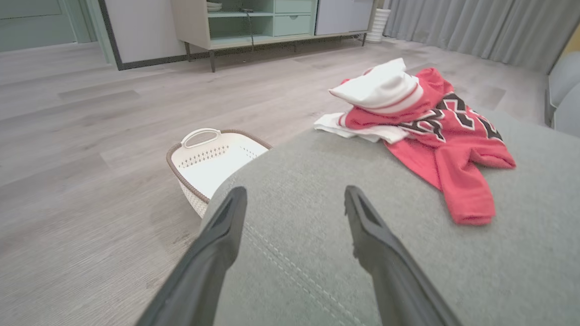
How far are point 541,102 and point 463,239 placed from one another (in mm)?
2299

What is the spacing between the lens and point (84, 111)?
3.697 feet

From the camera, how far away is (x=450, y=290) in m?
0.155

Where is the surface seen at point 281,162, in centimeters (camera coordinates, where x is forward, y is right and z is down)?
(27.4, -0.9, 0.0)

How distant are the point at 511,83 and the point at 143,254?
2.863 meters

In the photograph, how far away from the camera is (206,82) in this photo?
1522mm

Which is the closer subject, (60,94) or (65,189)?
(65,189)

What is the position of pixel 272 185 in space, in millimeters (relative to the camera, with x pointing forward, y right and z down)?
(244, -17, 22)

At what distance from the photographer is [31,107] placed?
1.136 metres

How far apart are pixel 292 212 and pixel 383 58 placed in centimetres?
263.0

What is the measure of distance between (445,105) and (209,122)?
984mm

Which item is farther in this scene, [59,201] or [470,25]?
[470,25]

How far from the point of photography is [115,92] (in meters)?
1.321

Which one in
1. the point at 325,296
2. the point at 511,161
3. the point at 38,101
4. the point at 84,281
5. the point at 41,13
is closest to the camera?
the point at 325,296

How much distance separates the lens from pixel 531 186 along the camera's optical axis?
0.739 feet

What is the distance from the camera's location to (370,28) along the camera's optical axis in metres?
2.812

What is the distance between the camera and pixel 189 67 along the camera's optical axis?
5.659 feet

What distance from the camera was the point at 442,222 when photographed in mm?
195

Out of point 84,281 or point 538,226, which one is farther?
point 84,281

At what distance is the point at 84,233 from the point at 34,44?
7.783 ft

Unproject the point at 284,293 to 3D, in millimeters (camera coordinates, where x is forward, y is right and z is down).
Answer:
(171, -4, 93)

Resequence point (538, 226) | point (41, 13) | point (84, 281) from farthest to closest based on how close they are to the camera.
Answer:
point (41, 13) → point (84, 281) → point (538, 226)

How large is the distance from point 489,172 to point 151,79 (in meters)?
1.713
